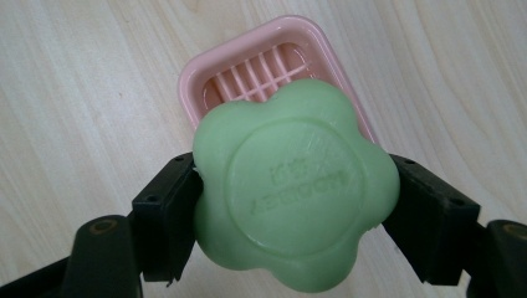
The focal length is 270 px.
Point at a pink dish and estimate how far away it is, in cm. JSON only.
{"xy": [282, 52], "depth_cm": 14.9}
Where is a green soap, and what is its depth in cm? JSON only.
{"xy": [301, 180], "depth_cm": 6.8}
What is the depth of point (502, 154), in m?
0.178
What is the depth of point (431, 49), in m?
0.176
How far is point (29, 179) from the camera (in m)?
0.170
